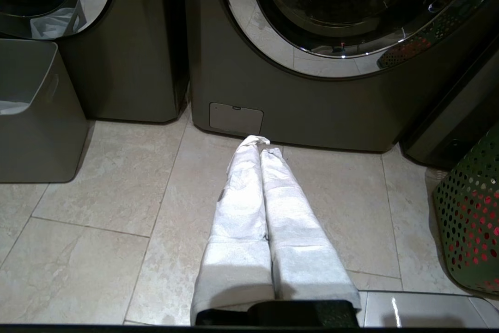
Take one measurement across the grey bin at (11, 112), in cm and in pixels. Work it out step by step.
True span: about 37.1 cm
Opposite edges: (11, 40), (11, 182)
Span in pixels = 182 - 40 = 142 px
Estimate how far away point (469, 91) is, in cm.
75.6
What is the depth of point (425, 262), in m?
0.798
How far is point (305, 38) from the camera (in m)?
0.708
